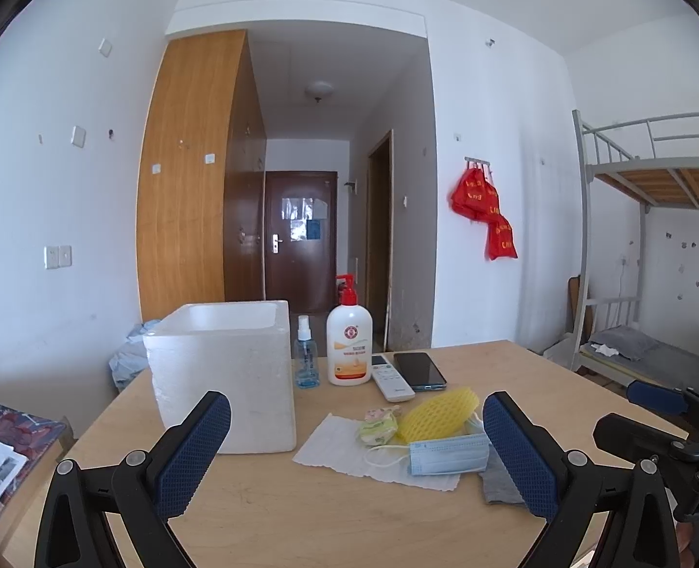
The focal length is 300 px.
### Checking: how far is the spot at pixel column 468, row 113 from my camera right now?
Approx. 1.7 m

### How far off is the spot at pixel column 324, row 404 from whoever took this picture?
Approx. 0.5 m

### which is nearer, the spot at pixel column 144, row 288 or the spot at pixel column 557, row 278
The spot at pixel column 144, row 288

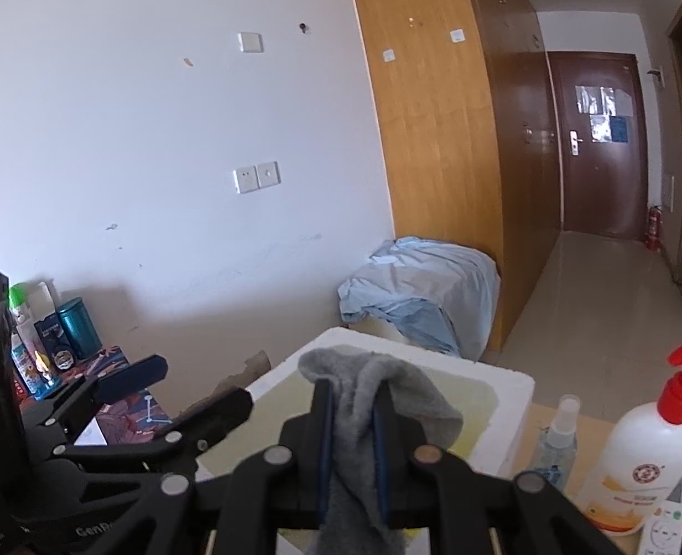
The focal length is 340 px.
### Checking: how far is the spot at pixel column 238, row 134 from my camera right now?
Approx. 1.0 m

### How far off is the spot at pixel column 265, row 319 from whoever took this picture?
Approx. 1.2 m

### which is nearer, the spot at pixel column 286, row 259 or the spot at pixel column 363, row 371
The spot at pixel column 363, row 371

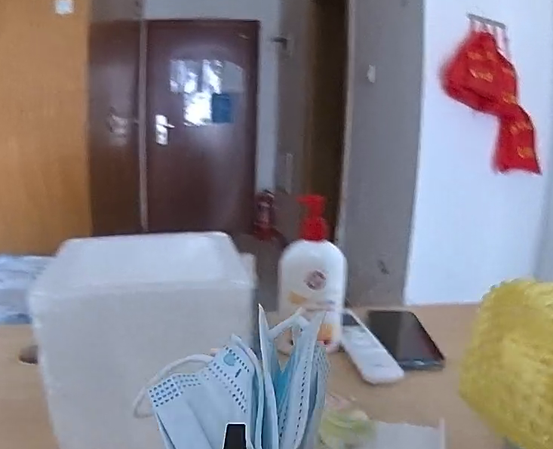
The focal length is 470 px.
### Checking: how far is the spot at pixel column 468, row 247 from my camera right now?
Approx. 1.9 m

### How far off is the spot at pixel column 362, row 17 from whoever took this picture?
Approx. 2.3 m

### which is nearer, the spot at pixel column 545, row 33 or the spot at pixel column 251, row 327
The spot at pixel column 251, row 327

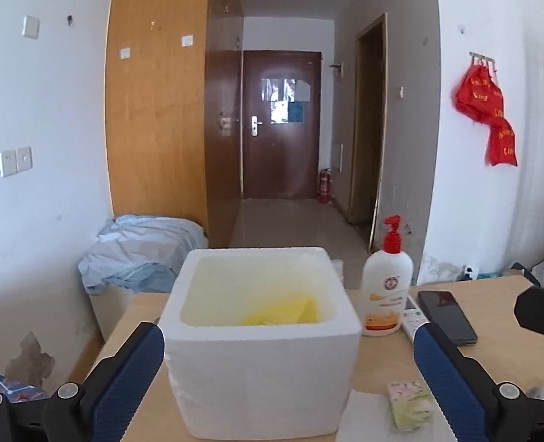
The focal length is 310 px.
### Checking: how far is the spot at pixel column 337, row 217 from my camera right now?
Approx. 3.5 m

### How far off is the spot at pixel column 171, row 304 from whoever took this picture?
Approx. 0.3 m

### which is nearer, the spot at pixel column 373, row 101 or the spot at pixel column 63, row 277
The spot at pixel column 63, row 277

